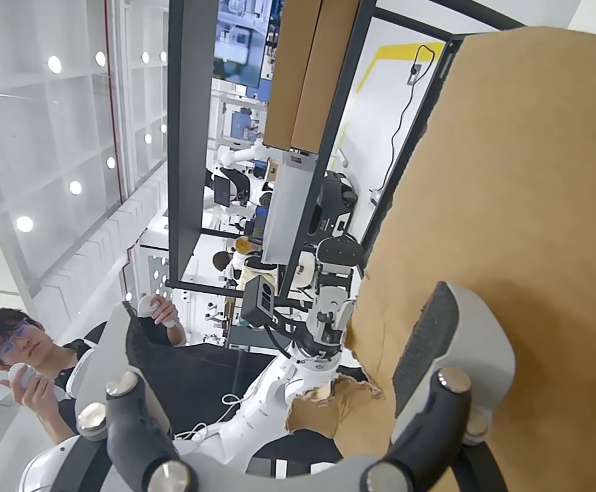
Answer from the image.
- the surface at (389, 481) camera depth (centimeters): 5
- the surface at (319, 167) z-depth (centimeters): 63
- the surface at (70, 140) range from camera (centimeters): 408
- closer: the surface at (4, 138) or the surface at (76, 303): surface at (4, 138)
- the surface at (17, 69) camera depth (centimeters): 321
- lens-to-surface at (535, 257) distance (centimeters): 9
